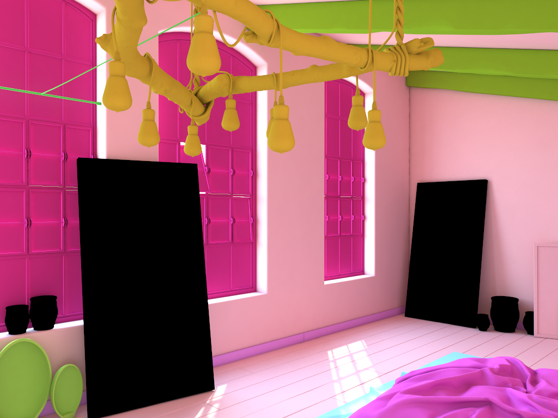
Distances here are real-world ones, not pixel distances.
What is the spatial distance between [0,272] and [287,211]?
327 centimetres

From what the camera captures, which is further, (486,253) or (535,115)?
(486,253)

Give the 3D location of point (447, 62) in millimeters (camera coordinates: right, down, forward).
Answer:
(2029, -1840, 5834)

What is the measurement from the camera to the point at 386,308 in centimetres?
780

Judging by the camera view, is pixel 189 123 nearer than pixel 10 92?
No

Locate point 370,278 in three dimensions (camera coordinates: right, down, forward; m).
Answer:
(1.42, 0.99, 7.48)

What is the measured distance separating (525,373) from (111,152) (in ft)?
13.3

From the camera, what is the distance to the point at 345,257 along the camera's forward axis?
290 inches

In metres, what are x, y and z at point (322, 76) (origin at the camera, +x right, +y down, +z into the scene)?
(0.22, -0.71, 2.47)

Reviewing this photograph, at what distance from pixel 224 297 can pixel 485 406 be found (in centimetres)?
318

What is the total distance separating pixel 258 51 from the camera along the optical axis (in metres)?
5.79

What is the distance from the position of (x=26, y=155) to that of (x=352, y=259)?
16.0ft

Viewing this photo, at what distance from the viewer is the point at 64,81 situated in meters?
4.39

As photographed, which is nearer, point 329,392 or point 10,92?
point 10,92

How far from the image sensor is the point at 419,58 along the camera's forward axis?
7.57ft

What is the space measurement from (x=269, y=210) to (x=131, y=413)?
2776 millimetres

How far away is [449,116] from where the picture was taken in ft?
25.5

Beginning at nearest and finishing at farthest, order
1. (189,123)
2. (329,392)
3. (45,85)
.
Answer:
1. (45,85)
2. (329,392)
3. (189,123)

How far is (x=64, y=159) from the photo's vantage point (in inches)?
173

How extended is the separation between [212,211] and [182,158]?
70cm

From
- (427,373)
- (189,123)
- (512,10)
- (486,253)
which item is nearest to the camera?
(512,10)

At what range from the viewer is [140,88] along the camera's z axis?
4.70 meters

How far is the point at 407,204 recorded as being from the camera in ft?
27.0
